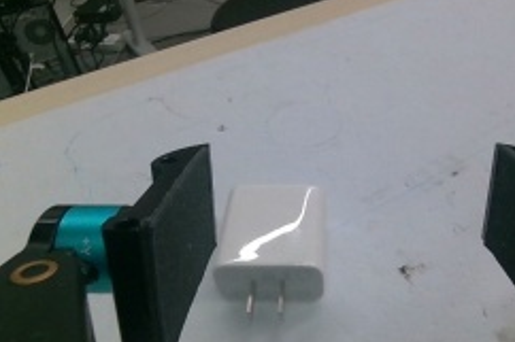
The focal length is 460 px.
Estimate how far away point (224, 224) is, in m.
0.211
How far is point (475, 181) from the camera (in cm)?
26.1
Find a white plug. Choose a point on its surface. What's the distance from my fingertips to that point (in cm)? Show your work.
Where the fingertips would meet: at (350, 202), depth ≈ 11.4 cm
White plug: at (273, 241), depth ≈ 20.0 cm
Ahead = object depth - fingertip depth = 20.0 - 11.4 = 8.6 cm
Right of the fingertips ≈ -2.6 cm
Down from the fingertips ≈ 2.2 cm
Straight-line distance = √(ahead² + right² + down²) = √(8.6² + (-2.6)² + 2.2²) = 9.2 cm
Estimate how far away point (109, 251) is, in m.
0.073
